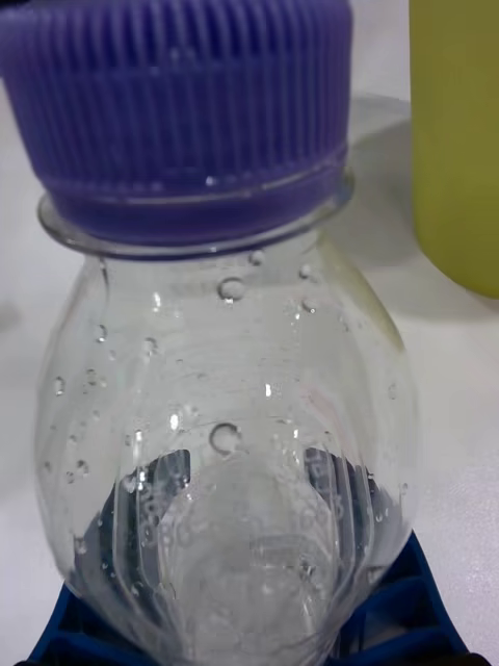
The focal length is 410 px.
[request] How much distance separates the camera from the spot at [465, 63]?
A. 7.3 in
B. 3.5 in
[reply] A.
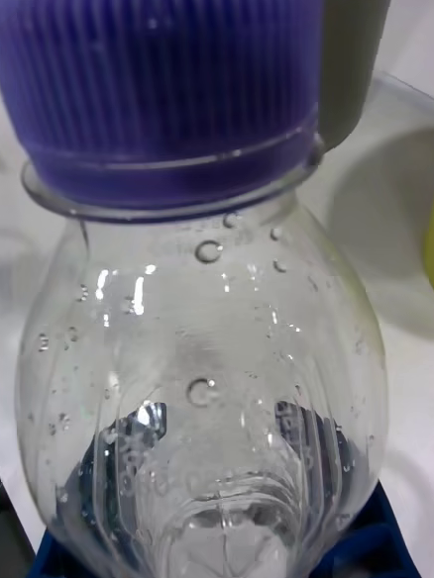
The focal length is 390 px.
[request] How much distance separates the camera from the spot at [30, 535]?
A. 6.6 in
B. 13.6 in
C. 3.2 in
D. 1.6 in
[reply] B.
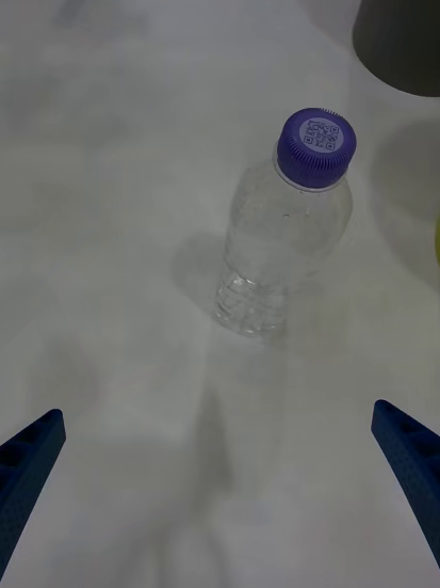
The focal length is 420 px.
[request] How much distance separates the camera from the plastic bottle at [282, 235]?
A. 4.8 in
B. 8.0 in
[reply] B.
